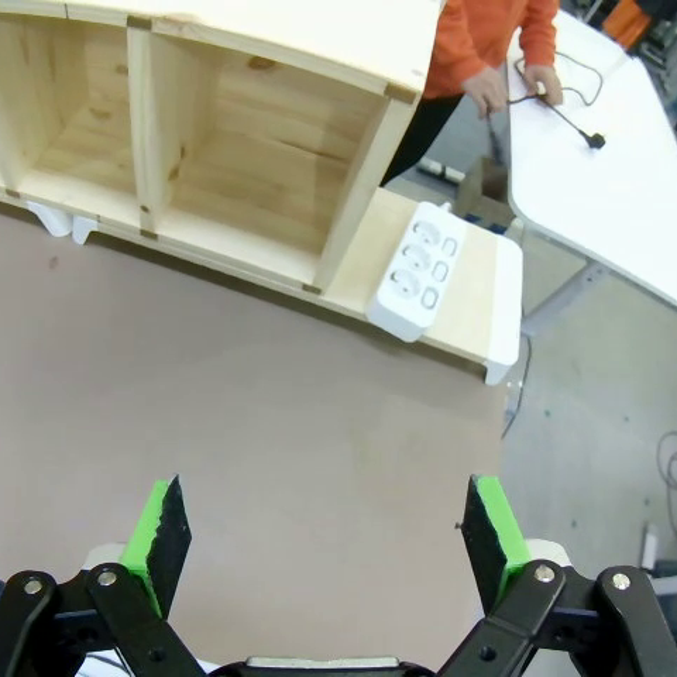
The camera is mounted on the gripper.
(1) For a time-of-flight sensor at the lens, would the orange sleeve near (538,31) or the white power strip near (404,306) return its echo earlier? Answer the orange sleeve near (538,31) or the white power strip near (404,306).
Solution: The white power strip.
(2) If this were one lens of a stereo pair, which would show the larger disparity between left and right images: the white power strip near (404,306) or the orange sleeve near (538,31)?
Solution: The white power strip.
(3) To set a cup down as far from the orange sleeve near (538,31) as possible, which side of the image should it go on, left or right?
Solution: Left.
(4) Sweeping a vertical line from the image's left edge toward its right, would it reach the white power strip near (404,306) before the orange sleeve near (538,31)?
Solution: Yes.
